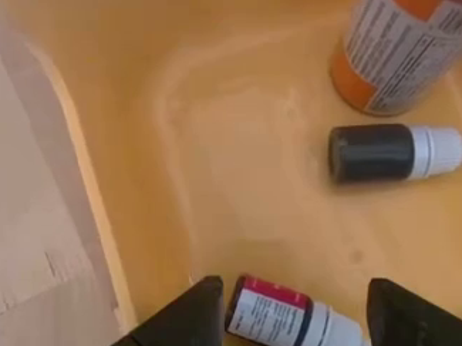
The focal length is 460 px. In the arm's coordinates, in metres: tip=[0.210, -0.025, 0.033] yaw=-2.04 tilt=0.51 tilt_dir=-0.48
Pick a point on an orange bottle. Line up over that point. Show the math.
Orange bottle: at (432, 4)
Where the gripper would land: (291, 296)
Offset right in the picture ≈ 0.028 m
Offset up in the picture ≈ 0.064 m
Picture right, in the arm's axes = (cos(yaw), sin(yaw)) = (cos(-2.04), sin(-2.04)) = (-0.452, -0.892)
Picture up, in the arm's axes = (-sin(yaw), cos(yaw)) = (0.892, -0.452)
Move = offset right × picture right + offset up × picture up = 0.028 × (-0.452, -0.892) + 0.064 × (0.892, -0.452) = (0.044, -0.054) m
Goal = tip + move = (0.210, -0.025) + (0.044, -0.054) = (0.254, -0.079) m
Distance to move = √(0.044² + (-0.054)²) = 0.070 m
Lined up before the move (within 0.02 m)? 0.070 ≥ 0.02, so no
